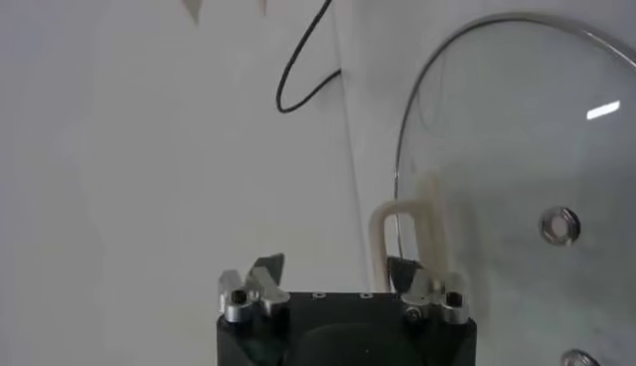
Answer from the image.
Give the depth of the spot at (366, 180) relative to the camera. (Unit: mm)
Maybe 497 millimeters.
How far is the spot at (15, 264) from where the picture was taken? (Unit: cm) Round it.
About 52 centimeters from the camera.
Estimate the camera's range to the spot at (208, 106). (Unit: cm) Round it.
The depth is 58 centimeters.
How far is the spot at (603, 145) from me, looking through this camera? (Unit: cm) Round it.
12 centimeters, roughly.
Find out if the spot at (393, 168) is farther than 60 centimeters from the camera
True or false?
false
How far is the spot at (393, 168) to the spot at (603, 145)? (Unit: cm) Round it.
Around 25 centimeters, point to point.
